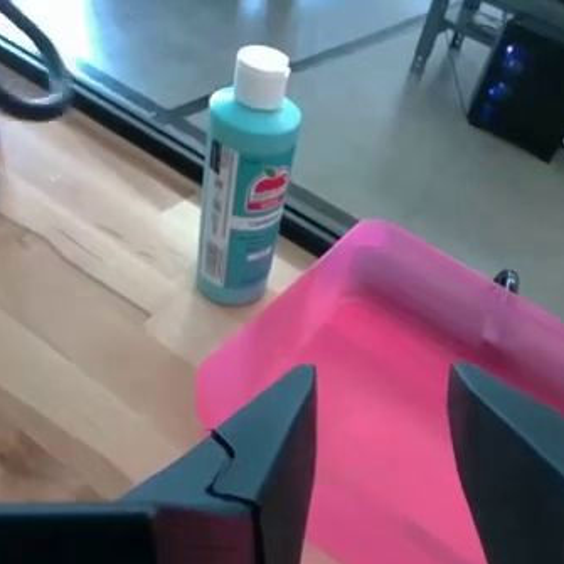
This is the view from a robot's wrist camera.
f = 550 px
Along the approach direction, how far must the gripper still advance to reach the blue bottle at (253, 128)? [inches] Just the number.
8

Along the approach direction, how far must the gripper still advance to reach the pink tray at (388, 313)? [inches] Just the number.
11

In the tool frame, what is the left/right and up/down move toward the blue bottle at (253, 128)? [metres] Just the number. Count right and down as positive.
(-0.06, -0.04)

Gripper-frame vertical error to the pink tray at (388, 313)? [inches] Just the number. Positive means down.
4

